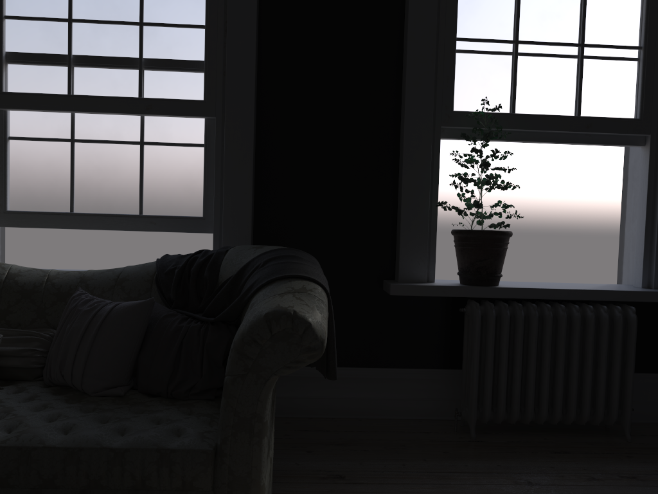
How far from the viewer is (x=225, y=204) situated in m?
3.52

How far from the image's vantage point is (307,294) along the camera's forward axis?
2.23 metres

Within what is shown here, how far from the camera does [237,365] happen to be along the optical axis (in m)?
2.06

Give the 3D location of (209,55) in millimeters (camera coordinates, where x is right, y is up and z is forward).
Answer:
(-737, 1245, 3502)

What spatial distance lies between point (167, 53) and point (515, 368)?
9.39ft

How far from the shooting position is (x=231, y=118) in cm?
350

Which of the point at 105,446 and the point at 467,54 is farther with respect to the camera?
the point at 467,54

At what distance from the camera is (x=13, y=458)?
203cm

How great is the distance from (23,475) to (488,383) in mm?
2468

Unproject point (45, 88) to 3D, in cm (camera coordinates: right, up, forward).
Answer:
(-173, 104, 349)

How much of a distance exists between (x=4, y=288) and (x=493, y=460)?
277cm

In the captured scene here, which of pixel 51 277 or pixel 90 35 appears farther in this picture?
pixel 90 35

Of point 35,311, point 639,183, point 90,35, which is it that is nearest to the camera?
point 35,311

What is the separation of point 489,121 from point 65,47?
2.66m

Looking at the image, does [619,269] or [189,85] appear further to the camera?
[619,269]

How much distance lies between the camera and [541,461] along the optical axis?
3.12 m

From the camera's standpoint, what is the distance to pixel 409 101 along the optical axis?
3548mm

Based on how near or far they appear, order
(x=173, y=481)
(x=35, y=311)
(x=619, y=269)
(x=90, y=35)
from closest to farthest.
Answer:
(x=173, y=481)
(x=35, y=311)
(x=90, y=35)
(x=619, y=269)

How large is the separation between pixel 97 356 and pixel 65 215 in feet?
4.47

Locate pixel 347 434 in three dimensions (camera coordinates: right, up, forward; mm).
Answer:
(110, -1060, 3434)

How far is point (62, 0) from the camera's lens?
3.47 m

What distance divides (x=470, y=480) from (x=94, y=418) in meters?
1.81

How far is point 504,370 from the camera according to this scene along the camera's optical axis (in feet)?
11.2
